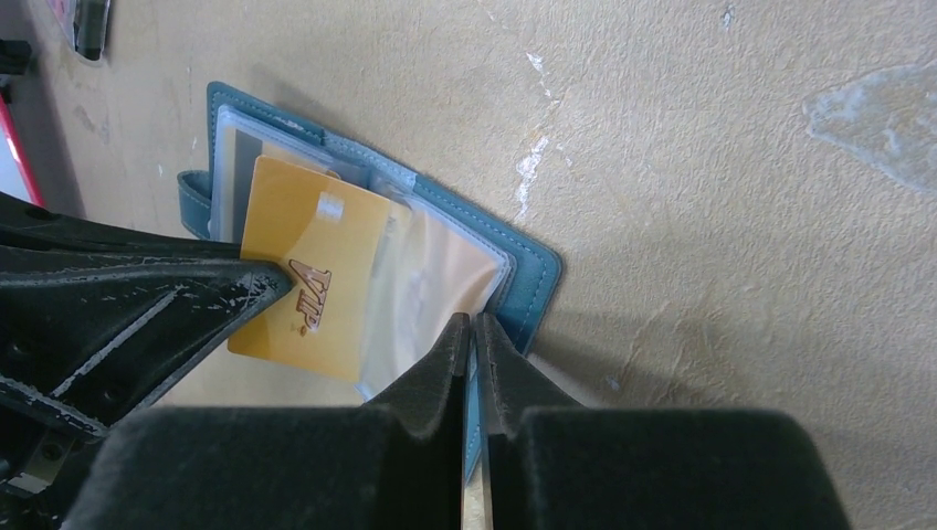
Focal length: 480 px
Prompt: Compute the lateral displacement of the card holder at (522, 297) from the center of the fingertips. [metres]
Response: Right 0.015 metres

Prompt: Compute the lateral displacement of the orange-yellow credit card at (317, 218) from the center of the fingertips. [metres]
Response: Left 0.053 metres

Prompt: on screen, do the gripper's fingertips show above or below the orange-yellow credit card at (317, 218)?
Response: Below

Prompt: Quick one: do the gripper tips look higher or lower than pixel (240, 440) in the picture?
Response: Higher

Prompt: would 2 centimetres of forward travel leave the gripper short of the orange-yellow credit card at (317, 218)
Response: Yes

